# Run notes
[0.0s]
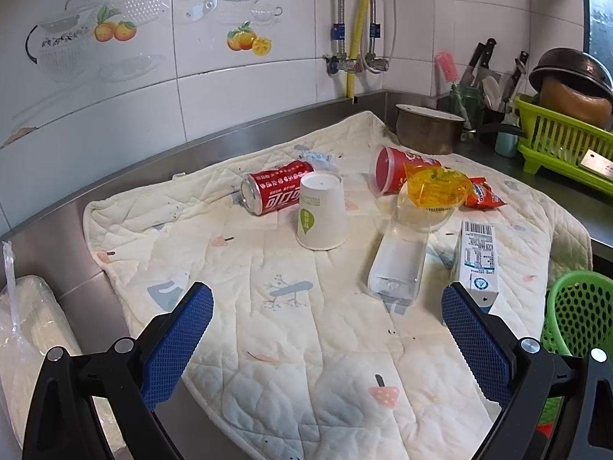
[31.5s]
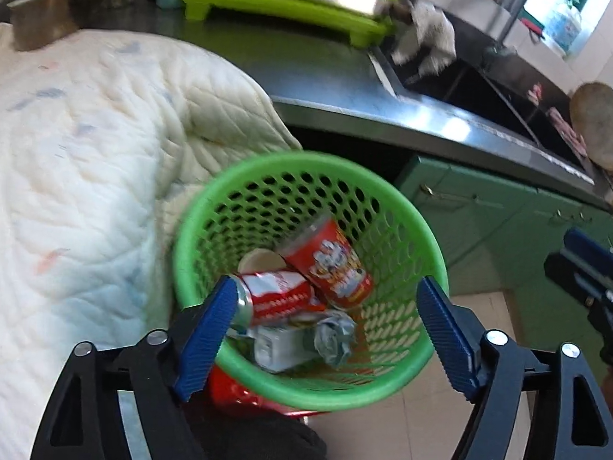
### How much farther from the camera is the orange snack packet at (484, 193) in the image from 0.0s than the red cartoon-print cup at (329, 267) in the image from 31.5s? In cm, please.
10.0 cm.

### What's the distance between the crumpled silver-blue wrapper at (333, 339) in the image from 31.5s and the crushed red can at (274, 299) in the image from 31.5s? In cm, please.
About 9.5 cm.

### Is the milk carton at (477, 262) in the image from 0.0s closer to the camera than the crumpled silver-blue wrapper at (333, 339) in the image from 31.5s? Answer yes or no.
Yes.

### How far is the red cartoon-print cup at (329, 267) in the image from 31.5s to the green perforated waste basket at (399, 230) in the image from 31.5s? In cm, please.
About 9.4 cm.

